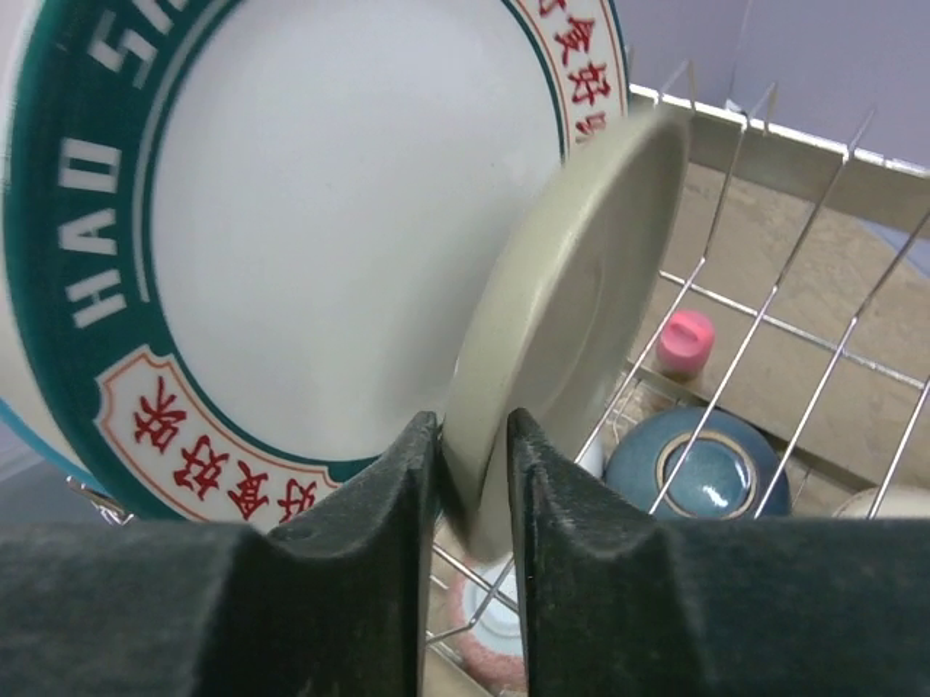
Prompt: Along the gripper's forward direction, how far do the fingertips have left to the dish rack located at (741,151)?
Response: Estimated 0.127 m.

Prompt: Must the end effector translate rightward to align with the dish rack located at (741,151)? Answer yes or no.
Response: yes

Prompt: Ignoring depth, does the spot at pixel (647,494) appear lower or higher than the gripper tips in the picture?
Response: In the picture, the spot at pixel (647,494) appears lower than the gripper tips.

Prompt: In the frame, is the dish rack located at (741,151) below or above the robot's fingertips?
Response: In the frame, the dish rack located at (741,151) is above the robot's fingertips.

